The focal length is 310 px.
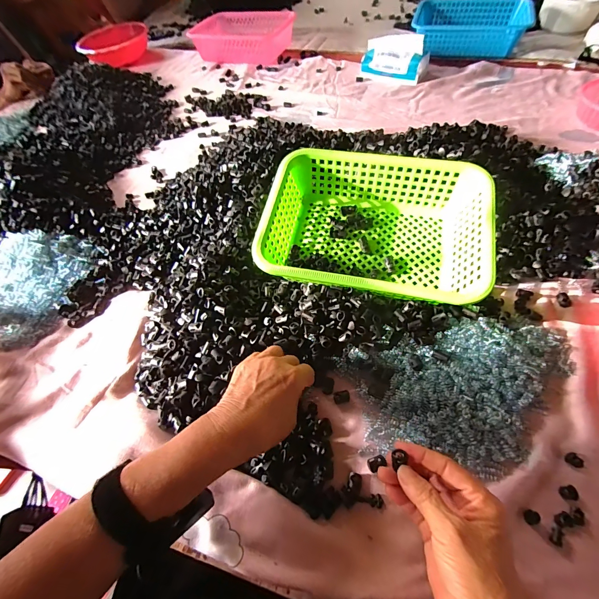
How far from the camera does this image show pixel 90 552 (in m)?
0.217

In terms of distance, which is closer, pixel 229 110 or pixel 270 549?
pixel 270 549

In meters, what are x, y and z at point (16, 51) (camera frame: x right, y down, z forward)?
(-0.982, -0.860, 1.068)

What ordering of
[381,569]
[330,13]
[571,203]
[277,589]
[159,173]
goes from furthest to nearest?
[330,13] → [159,173] → [571,203] → [277,589] → [381,569]

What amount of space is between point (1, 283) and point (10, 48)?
3.604ft

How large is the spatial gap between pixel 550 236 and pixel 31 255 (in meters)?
0.820

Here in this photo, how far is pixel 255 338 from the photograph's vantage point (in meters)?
0.393

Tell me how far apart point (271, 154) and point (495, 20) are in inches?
35.00

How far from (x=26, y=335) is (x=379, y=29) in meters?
1.315

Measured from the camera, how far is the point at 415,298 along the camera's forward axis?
16.46 inches

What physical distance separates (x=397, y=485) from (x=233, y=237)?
39.4 cm

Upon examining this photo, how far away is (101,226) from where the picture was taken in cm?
57.1

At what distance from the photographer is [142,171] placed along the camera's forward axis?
711 mm

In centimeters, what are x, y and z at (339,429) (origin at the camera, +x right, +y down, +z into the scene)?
(4.8, 15.5, 36.7)

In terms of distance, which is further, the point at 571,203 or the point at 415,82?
the point at 415,82

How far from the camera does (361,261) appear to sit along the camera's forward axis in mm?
473

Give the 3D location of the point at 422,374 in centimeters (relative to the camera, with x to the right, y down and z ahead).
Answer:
(14.8, 9.0, 37.1)

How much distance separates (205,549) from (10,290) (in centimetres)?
50.1

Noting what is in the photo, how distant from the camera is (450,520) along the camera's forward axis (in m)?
0.232

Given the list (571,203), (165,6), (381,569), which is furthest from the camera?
(165,6)

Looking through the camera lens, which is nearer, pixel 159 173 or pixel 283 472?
pixel 283 472

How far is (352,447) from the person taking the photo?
354 millimetres

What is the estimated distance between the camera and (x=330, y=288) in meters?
0.429
